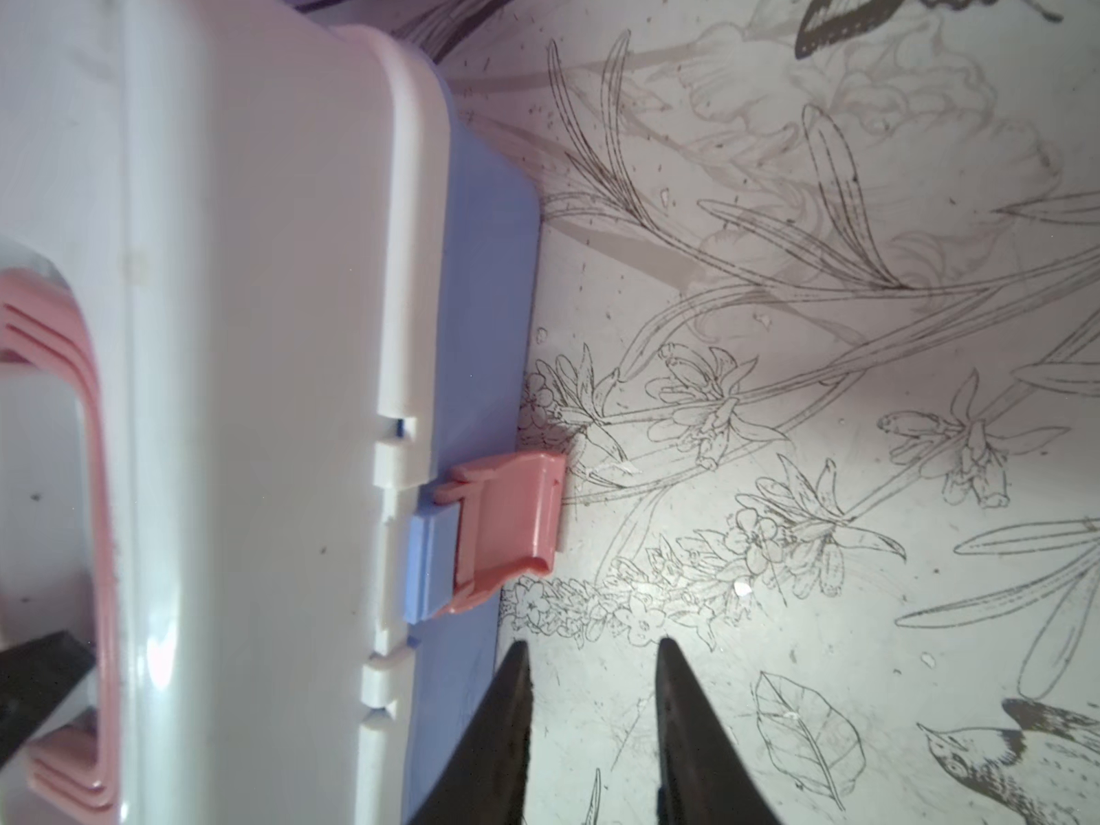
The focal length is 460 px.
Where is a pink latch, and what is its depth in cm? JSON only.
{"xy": [503, 488], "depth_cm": 16.0}
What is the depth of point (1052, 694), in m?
0.142
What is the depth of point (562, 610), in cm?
20.3
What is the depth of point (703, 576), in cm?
17.8
